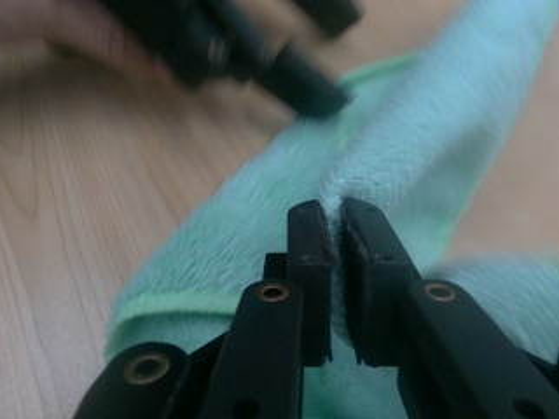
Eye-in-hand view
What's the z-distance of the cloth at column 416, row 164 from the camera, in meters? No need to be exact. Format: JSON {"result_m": 0.12}
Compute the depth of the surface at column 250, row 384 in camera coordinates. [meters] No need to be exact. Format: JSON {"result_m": 0.05}
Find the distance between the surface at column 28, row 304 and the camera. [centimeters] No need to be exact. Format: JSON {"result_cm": 16}
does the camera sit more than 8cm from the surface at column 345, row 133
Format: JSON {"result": true}
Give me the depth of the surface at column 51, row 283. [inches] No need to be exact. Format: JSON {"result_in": 6}
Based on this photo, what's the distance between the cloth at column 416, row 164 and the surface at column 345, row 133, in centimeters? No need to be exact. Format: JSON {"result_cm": 4}
